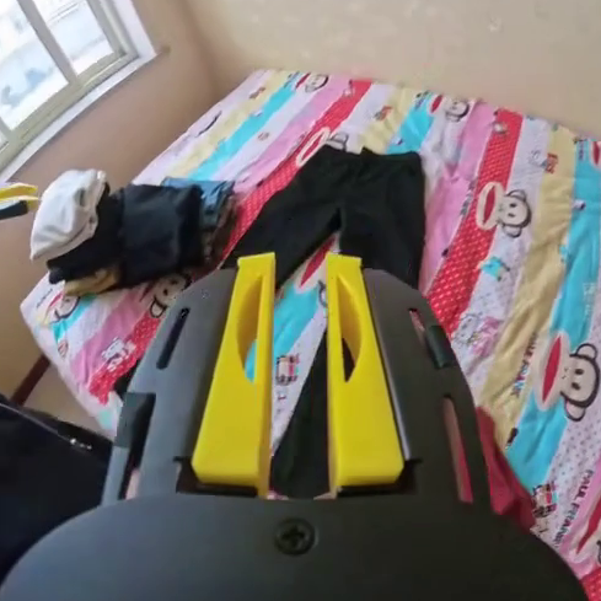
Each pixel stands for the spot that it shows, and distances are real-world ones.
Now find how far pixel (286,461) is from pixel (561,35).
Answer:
The distance from pixel (561,35) to pixel (286,461) is 139.3 cm.
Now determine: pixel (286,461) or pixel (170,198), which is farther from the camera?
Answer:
Of pixel (286,461) and pixel (170,198), the one farther from the camera is pixel (170,198).
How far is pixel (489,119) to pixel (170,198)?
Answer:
Going straight from pixel (489,119) to pixel (170,198) covers 108.9 cm.
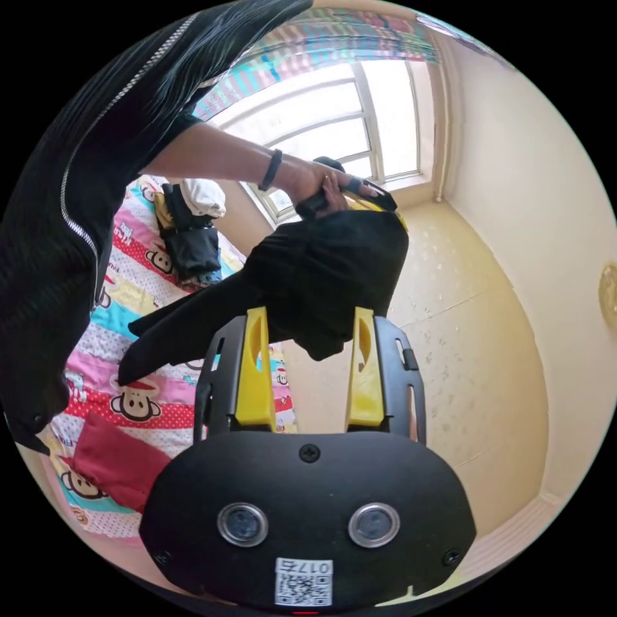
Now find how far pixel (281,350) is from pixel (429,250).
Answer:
The distance from pixel (429,250) to pixel (281,350) is 165.9 cm.
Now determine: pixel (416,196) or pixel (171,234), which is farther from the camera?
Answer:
Of pixel (416,196) and pixel (171,234), the one farther from the camera is pixel (416,196).
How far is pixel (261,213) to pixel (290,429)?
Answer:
Going straight from pixel (261,213) to pixel (290,429) covers 183.2 cm.
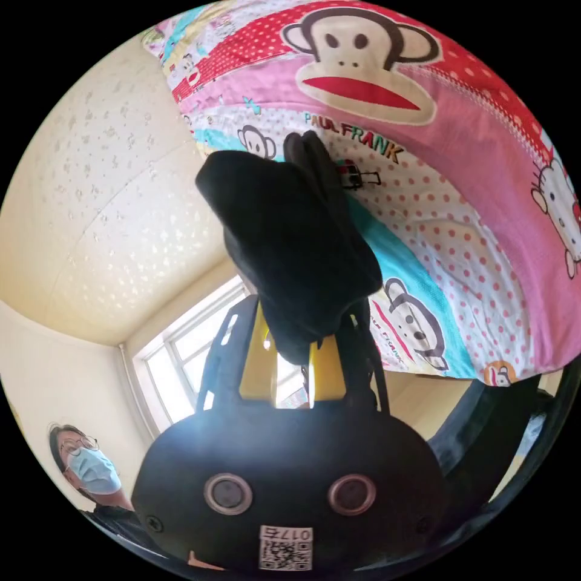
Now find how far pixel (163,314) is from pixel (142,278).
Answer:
The distance from pixel (142,278) to pixel (163,314) is 59.6 cm.
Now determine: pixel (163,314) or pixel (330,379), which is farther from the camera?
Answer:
Of pixel (163,314) and pixel (330,379), the one farther from the camera is pixel (163,314).
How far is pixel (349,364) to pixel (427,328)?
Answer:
Going straight from pixel (349,364) to pixel (427,328) covers 23.3 cm.
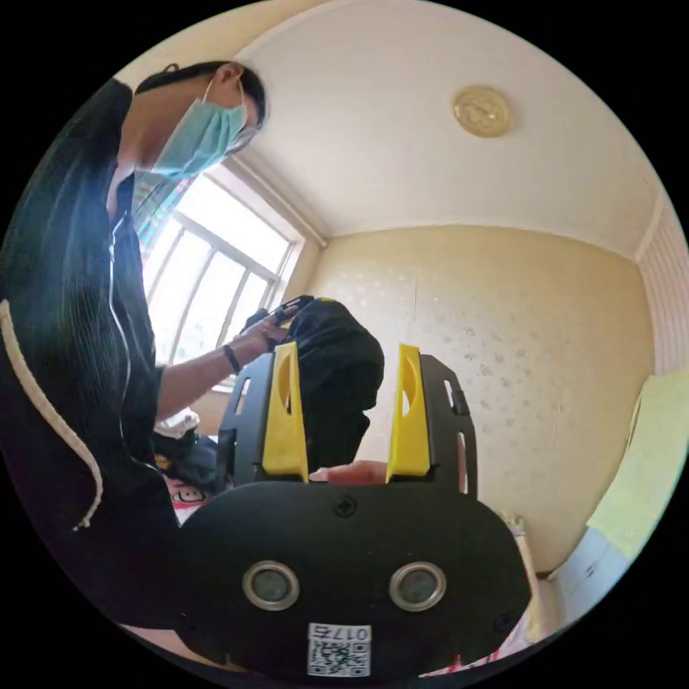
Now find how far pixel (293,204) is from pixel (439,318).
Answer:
The distance from pixel (439,318) to pixel (293,204) is 193.8 cm.
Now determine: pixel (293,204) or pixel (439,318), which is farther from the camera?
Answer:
Of pixel (293,204) and pixel (439,318), the one farther from the camera is pixel (293,204).
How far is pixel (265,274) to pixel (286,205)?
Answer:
Going straight from pixel (265,274) to pixel (286,205) covers 79.8 cm.
